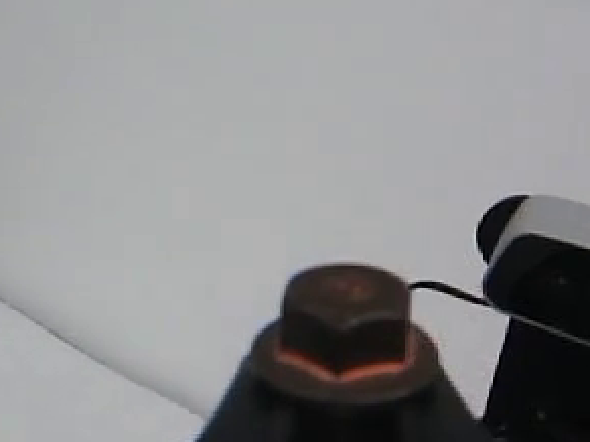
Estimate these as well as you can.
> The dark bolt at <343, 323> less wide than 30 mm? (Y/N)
Y.
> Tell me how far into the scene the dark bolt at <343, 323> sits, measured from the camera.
10.4 cm.
